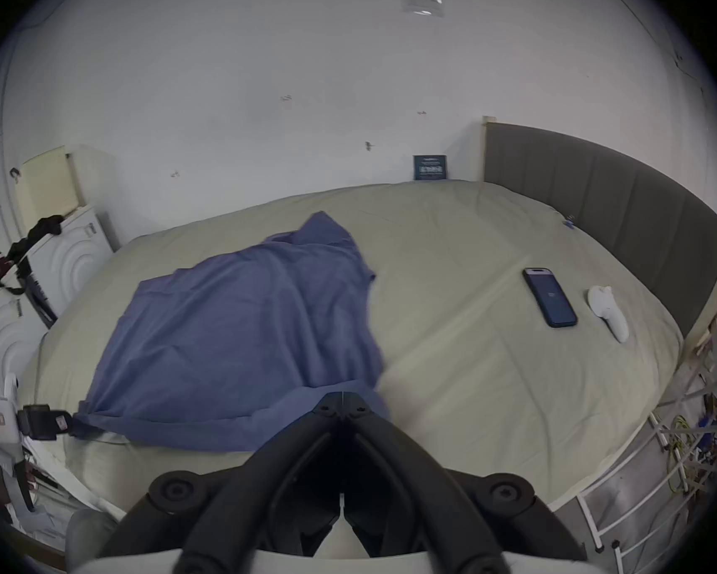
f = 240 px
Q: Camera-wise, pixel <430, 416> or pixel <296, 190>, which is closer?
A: Pixel <430, 416>.
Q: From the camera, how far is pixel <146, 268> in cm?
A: Approx. 60.6 centimeters.
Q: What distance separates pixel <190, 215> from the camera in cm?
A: Approx. 102.5 centimeters.
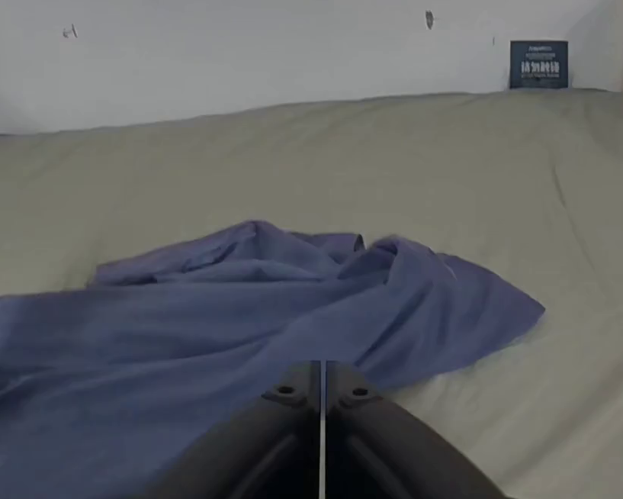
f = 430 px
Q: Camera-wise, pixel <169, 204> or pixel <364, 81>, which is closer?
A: Pixel <169, 204>.
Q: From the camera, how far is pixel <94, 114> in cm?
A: Approx. 112.9 centimeters.
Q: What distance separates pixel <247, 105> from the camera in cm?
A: Approx. 110.0 centimeters.
